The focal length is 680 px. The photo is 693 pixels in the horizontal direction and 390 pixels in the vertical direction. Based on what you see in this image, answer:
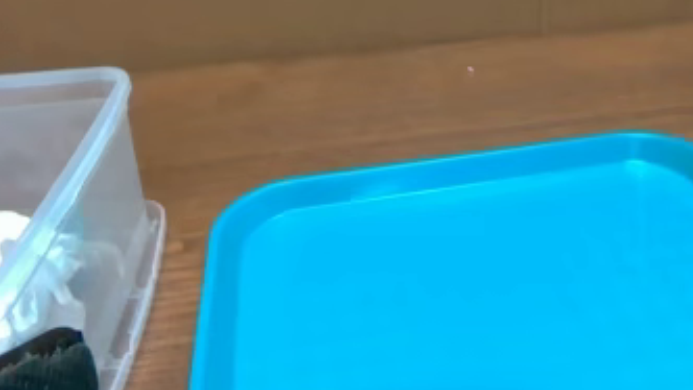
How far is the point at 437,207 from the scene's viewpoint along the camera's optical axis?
1.327 feet

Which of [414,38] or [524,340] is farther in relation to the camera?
[414,38]

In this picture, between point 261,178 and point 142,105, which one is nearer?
point 261,178

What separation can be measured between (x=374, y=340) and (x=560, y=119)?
0.790 feet

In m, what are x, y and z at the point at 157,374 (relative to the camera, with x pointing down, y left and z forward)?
(0.080, 0.084, 0.328)

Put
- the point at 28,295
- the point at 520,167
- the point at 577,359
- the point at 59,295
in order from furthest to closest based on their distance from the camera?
the point at 520,167, the point at 577,359, the point at 59,295, the point at 28,295

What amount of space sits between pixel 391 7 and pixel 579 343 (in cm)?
37.7

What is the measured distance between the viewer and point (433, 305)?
0.339m

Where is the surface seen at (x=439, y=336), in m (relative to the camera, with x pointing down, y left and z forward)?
(0.066, -0.044, 0.322)

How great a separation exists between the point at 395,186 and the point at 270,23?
254mm

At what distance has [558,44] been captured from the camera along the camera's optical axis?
22.99 inches

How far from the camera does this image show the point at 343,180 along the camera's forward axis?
16.43 inches

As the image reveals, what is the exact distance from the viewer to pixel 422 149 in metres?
0.463

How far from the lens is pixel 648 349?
11.83 inches

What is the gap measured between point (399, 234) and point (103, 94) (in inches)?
6.86

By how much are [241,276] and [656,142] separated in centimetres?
26.3

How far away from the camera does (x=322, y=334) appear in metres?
0.332

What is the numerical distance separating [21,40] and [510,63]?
0.423 metres

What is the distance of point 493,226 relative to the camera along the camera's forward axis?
1.259 feet

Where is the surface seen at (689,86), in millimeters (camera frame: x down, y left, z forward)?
(-84, -269, 499)

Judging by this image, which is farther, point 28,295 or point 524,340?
point 524,340

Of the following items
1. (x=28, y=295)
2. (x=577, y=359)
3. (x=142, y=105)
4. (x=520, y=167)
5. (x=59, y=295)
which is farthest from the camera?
(x=142, y=105)

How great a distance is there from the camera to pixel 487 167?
42.0 centimetres
